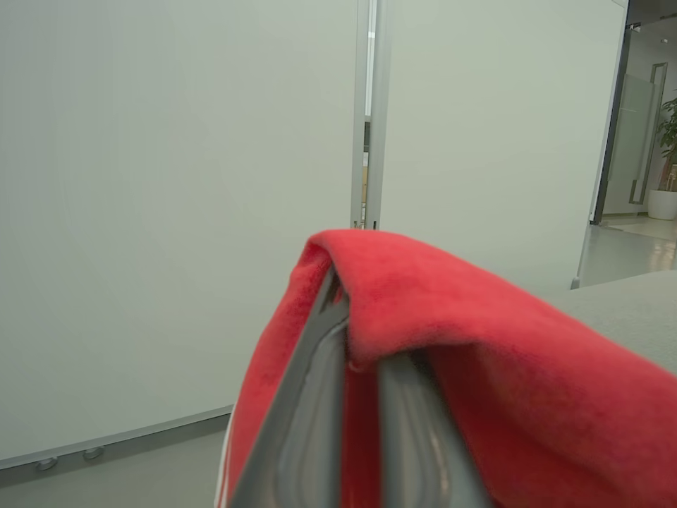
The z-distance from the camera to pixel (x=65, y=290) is 62.3cm.
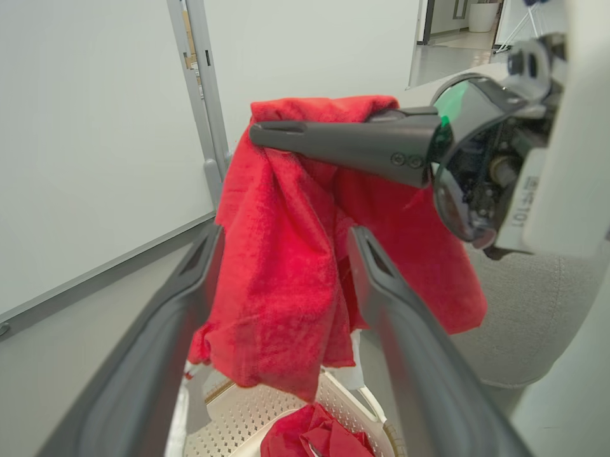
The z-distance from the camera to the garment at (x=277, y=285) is 12.6cm.
